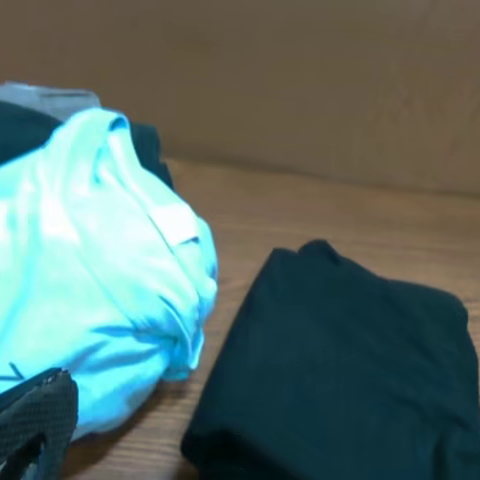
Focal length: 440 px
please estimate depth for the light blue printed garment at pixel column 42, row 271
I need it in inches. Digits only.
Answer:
8.7
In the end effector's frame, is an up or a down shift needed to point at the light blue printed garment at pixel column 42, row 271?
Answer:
down
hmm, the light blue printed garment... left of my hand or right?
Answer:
left
